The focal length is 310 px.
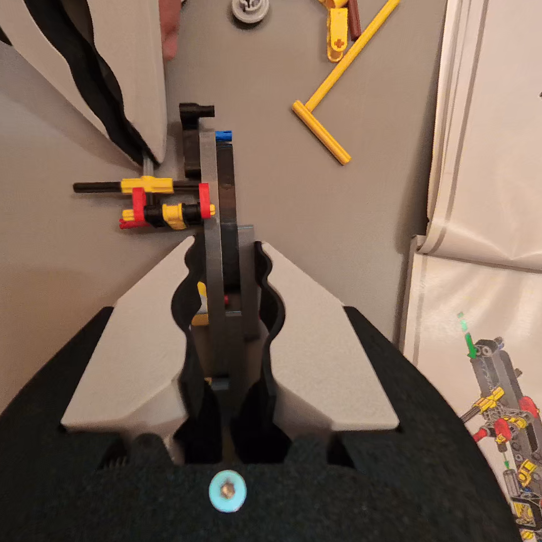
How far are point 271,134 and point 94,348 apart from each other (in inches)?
5.15

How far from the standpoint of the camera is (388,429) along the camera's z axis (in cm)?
6.5

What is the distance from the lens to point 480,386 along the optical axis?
15.6 cm

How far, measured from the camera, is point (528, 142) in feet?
0.523

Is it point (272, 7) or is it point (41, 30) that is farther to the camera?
point (272, 7)

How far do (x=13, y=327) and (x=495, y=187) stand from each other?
24.0cm

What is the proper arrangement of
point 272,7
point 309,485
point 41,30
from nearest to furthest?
1. point 309,485
2. point 41,30
3. point 272,7

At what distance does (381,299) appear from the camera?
0.522 ft

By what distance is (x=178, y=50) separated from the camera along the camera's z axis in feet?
0.517

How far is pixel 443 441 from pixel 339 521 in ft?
0.094

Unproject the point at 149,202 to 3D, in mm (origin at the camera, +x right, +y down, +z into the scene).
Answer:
(-60, -33, 144)

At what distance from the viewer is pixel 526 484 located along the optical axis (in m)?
0.155

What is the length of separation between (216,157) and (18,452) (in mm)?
132

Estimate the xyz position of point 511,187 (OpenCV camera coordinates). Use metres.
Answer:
(0.105, -0.037, 0.155)

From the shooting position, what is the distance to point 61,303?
14.5 centimetres

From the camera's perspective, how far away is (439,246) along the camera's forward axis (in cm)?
15.0

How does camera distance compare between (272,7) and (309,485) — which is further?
(272,7)

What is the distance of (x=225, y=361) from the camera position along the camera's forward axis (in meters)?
0.144

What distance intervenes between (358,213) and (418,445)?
0.116 m

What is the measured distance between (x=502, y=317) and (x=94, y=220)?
202 mm

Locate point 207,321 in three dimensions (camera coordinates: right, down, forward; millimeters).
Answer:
(-32, 24, 146)

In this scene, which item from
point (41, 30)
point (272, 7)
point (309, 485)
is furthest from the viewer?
point (272, 7)
